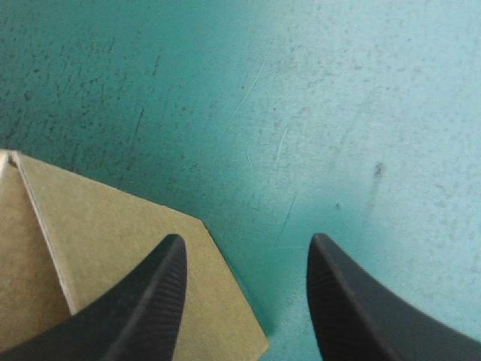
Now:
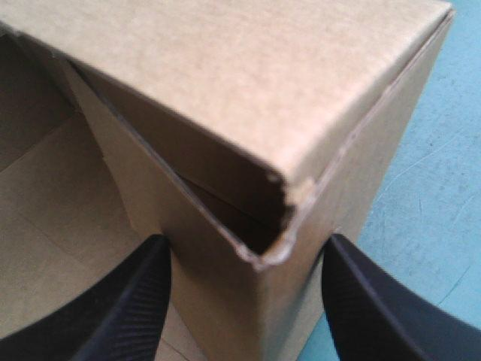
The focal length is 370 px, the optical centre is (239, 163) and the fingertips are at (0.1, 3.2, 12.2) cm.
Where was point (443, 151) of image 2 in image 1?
[254, 90]
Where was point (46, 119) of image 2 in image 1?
out of view
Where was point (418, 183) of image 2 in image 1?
[241, 134]
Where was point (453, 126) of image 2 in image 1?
[257, 58]
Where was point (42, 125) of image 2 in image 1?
out of view
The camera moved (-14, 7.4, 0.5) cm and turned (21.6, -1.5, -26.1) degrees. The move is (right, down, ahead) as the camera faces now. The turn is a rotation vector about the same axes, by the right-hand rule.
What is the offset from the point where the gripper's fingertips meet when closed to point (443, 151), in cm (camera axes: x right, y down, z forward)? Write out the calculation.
In image 1: (254, 90)
Lens distortion: small
Corrected for the turn = (254, 90) rotated by (-21.6, 1.5, 26.1) degrees = (263, 243)
Shift in x = 263 - 443 = -180 px
Pixels from centre = 263 - 239 = 24 px
Depth = (focal length · move right - pixels from centre · move ahead) / shift = (370 · (-14) - 24 · 0.5) / (-180) = (-5180 - 12) / (-180) = -5192 / (-180) = 28.8 cm
Right of the camera ≈ 15.7 cm
Down from the camera ≈ -0.9 cm
Offset = (right, down, depth) - fingertips = (15.7, -0.9, 28.8) - (0.1, 3.2, 12.2) = (15.6, -4.1, 16.6) cm
Between the fingers? no
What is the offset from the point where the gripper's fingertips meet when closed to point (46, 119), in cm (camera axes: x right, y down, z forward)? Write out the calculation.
In image 1: out of view, so can't triangulate
Estimated depth ≈ 31.1 cm
Right of the camera ≈ -16.0 cm
Down from the camera ≈ -3.6 cm
Offset = (right, down, depth) - fingertips = (-16.0, -3.6, 31.1) - (0.1, 3.2, 12.2) = (-16.1, -6.8, 18.9) cm
Between the fingers? no
